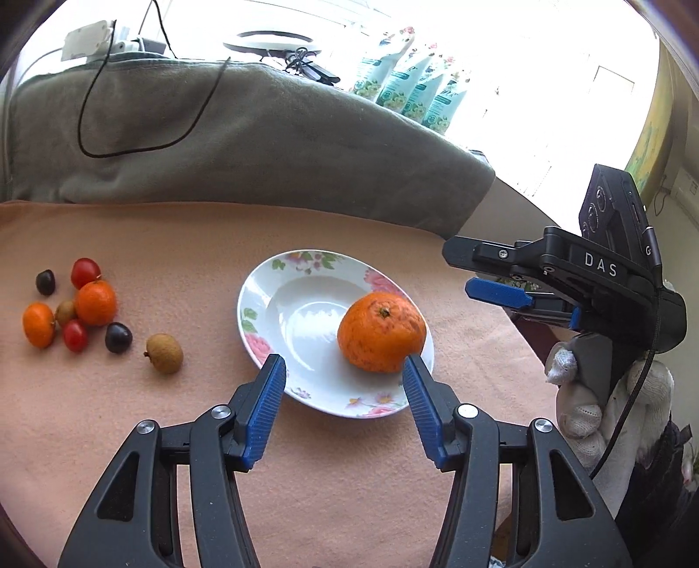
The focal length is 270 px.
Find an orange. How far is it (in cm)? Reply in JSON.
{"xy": [381, 332], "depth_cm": 19.9}
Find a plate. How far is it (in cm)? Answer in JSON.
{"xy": [247, 306], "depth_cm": 20.5}
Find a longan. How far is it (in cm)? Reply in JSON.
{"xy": [164, 353], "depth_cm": 15.3}
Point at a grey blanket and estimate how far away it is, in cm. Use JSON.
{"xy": [262, 140], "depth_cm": 26.3}
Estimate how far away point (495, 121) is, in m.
1.16
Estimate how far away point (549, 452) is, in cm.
5.0
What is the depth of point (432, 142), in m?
0.35
